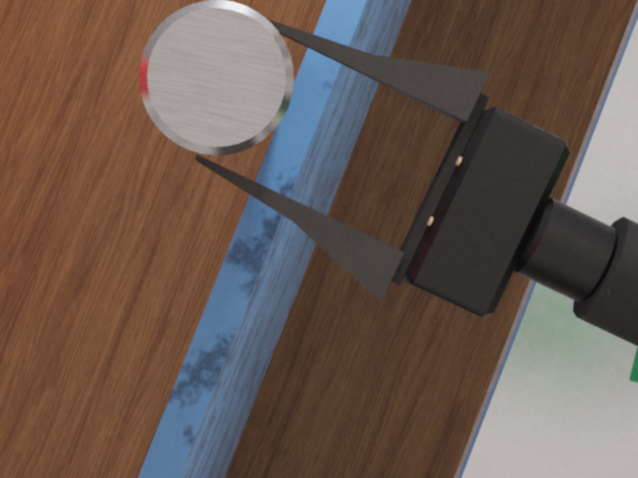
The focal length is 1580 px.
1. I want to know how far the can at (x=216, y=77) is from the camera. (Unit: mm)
751 millimetres.
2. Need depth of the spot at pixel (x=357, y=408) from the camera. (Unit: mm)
1804 millimetres.
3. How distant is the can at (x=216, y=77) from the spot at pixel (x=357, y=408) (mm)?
1090 millimetres.
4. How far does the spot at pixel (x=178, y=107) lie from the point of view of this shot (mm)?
751 millimetres.
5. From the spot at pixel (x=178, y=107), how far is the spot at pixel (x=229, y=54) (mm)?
35 millimetres.
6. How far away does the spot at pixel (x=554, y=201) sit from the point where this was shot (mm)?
815 millimetres.
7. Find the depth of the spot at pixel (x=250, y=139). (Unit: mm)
755 millimetres.
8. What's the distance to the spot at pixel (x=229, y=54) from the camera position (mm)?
751 millimetres.
